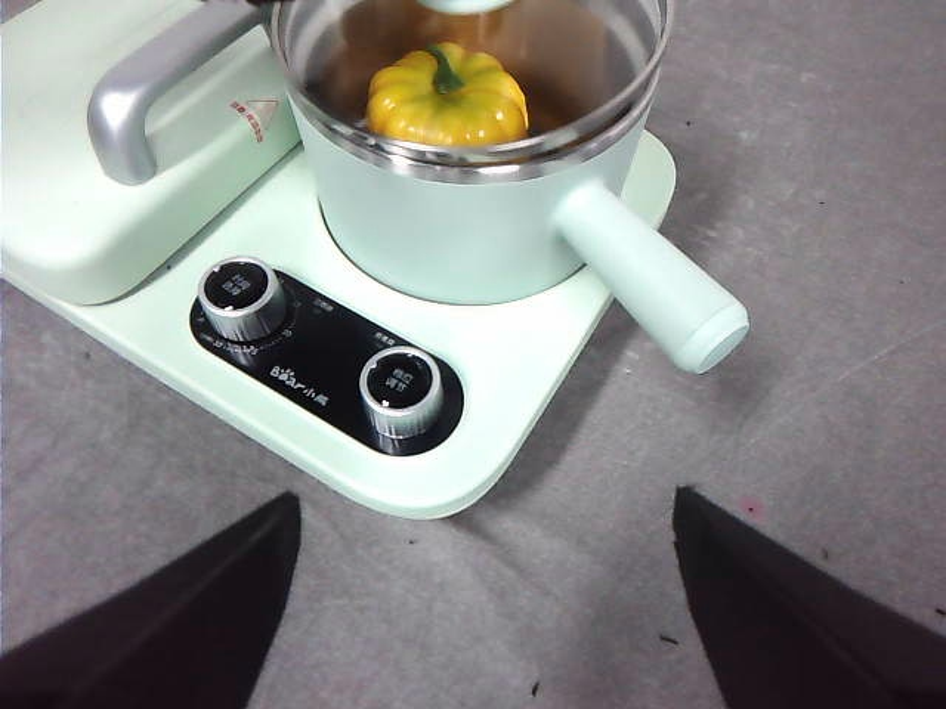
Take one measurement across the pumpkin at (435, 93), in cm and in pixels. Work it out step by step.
Real span: about 7.4 cm
Edges: (368, 93), (522, 93)
Span in the image = 522 - 368 = 154 px
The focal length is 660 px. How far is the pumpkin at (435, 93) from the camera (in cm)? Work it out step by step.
Depth = focal length * real span / span in the image = 660 * 7.4 / 154 = 31.7 cm
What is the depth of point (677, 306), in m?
0.238
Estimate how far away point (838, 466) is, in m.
0.338
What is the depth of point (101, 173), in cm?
30.1
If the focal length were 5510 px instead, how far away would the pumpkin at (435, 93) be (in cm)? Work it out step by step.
Depth = focal length * real span / span in the image = 5510 * 7.4 / 154 = 264.8 cm
